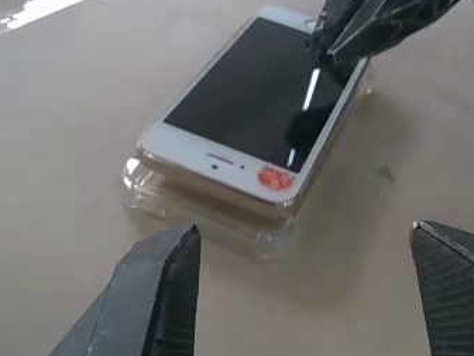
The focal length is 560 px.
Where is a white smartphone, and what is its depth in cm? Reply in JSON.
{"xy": [247, 133], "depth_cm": 18.9}
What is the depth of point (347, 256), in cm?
17.1
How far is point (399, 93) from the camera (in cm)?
23.9
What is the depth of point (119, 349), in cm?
6.5
